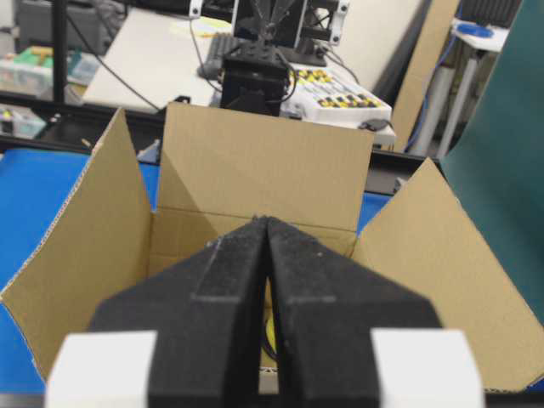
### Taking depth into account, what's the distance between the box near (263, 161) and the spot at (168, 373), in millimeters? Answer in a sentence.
The distance separating the box near (263, 161) and the spot at (168, 373) is roughly 384 mm.

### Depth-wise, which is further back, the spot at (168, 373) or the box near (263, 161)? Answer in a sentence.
Comparing the box near (263, 161) and the spot at (168, 373), the more distant object is the box near (263, 161).

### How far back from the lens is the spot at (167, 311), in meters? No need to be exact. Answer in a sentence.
From where the picture was taken, the spot at (167, 311) is about 0.09 m away.

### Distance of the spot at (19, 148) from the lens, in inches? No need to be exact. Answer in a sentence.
The camera is separated from the spot at (19, 148) by 32 in.

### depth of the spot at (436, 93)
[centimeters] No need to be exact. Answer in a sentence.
The range from the camera to the spot at (436, 93) is 300 cm.

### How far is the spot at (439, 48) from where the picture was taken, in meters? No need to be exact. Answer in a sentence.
Looking through the camera, the spot at (439, 48) is about 2.82 m away.

